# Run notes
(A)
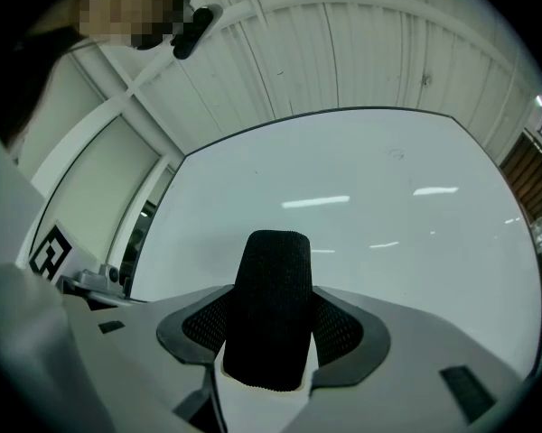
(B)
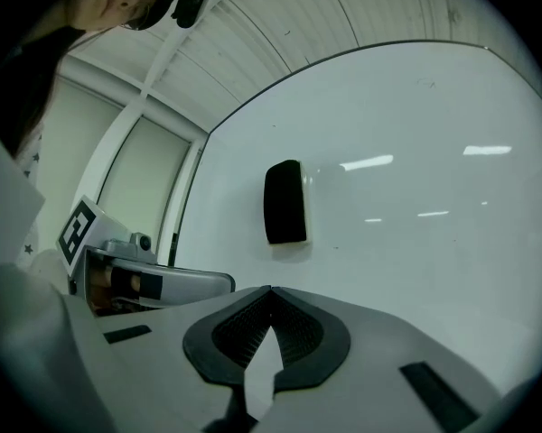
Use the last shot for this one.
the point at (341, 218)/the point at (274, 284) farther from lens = the point at (274, 284)
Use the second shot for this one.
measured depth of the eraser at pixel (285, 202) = 171 mm
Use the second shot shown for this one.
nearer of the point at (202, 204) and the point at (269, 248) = the point at (269, 248)
